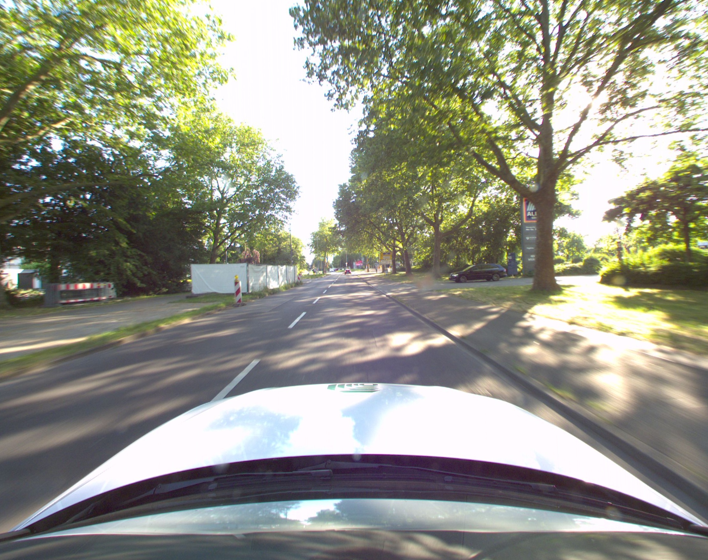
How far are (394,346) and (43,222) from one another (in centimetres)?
2280

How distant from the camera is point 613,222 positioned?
813 inches

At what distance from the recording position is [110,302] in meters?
19.0

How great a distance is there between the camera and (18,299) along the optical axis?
1634 cm

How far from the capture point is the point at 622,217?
728 inches

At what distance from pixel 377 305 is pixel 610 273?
15.2 m

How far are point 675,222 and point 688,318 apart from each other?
14.6 metres

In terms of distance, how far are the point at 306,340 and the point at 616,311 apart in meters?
8.88

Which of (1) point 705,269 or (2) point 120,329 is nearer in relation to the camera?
(2) point 120,329

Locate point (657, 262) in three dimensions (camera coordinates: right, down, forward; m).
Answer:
(16.83, -0.95, 17.55)

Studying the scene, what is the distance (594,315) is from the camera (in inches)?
335

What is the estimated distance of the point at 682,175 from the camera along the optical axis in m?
15.3

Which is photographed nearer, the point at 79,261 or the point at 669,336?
the point at 669,336

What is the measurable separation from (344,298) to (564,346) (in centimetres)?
1273

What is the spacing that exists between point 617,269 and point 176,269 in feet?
98.2

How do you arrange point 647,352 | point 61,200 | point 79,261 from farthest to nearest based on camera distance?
point 79,261
point 61,200
point 647,352

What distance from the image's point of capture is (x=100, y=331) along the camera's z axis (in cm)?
921

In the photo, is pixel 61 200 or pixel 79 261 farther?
pixel 79 261

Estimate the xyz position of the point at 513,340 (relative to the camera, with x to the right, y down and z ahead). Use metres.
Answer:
(3.31, 1.23, 6.59)

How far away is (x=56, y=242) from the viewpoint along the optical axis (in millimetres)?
18088

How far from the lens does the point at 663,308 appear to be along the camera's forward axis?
9.36 meters

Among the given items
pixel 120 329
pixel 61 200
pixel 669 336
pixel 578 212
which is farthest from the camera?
pixel 578 212

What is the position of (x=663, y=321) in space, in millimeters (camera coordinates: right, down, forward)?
(7201, 940, 7426)
